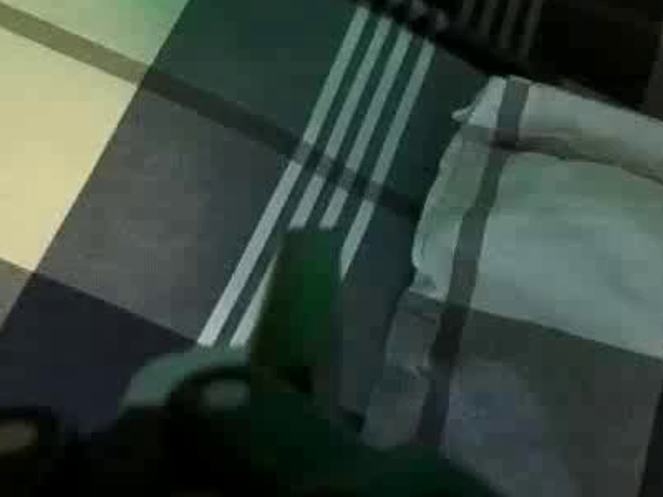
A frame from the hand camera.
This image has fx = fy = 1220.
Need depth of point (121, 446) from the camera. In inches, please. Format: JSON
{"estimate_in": 4.8}

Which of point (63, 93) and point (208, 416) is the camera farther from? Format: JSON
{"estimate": "point (63, 93)"}

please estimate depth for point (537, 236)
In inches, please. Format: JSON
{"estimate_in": 16.7}

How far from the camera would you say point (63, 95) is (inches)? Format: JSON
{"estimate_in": 16.8}

